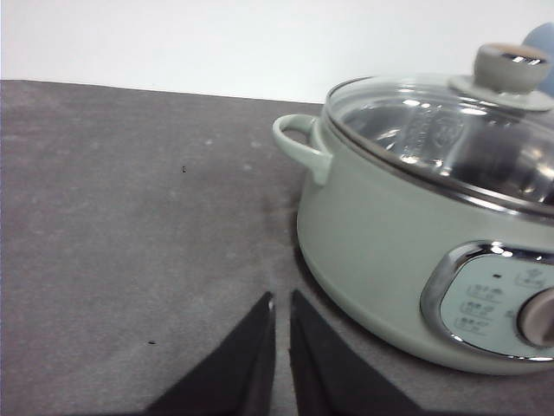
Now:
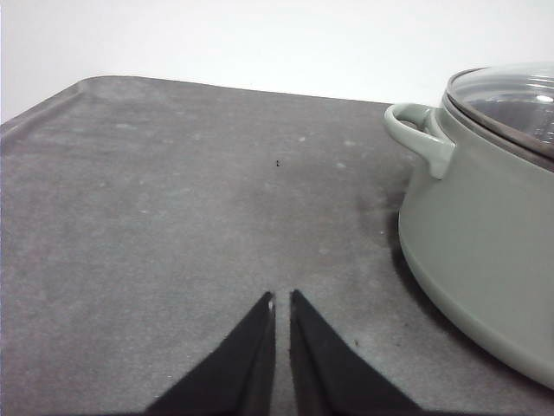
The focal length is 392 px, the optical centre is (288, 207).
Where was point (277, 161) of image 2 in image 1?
[183, 167]
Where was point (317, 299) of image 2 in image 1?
[223, 304]
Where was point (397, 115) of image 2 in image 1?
[285, 127]
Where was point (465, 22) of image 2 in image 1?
[356, 24]
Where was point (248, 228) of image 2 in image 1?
[154, 240]
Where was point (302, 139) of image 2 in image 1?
[208, 142]
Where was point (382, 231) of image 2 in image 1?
[285, 231]
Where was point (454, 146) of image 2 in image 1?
[332, 157]
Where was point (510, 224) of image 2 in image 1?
[377, 225]
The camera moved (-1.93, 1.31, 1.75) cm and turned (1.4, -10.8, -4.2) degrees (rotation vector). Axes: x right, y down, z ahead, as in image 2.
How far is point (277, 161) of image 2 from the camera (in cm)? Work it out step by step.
In image 1: (183, 167)
Lens distortion: small
With the camera's turn undone = (183, 167) rotated by (-1.4, 10.8, 4.2) degrees = (262, 173)
Parallax in x = 262 - 277 = -15 px
Pixels from centre = 262 - 288 = -26 px
Depth = (focal length · move right - pixels from centre · move ahead) / parallax = (392 · (-1.93) - (-26) · 1.75) / (-15) = (-756.56 - (-45.5)) / (-15) = -711.06 / (-15) = 47.4 cm
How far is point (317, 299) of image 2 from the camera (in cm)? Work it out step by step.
In image 1: (223, 304)
Lens distortion: small
With the camera's turn undone = (223, 304) rotated by (-1.4, 10.8, 4.2) degrees = (290, 310)
Parallax in x = 290 - 317 = -27 px
Pixels from centre = 290 - 288 = 2 px
Depth = (focal length · move right - pixels from centre · move ahead) / parallax = (392 · (-1.93) - 2 · 1.75) / (-27) = (-756.56 - 3.5) / (-27) = -760.06 / (-27) = 28.2 cm
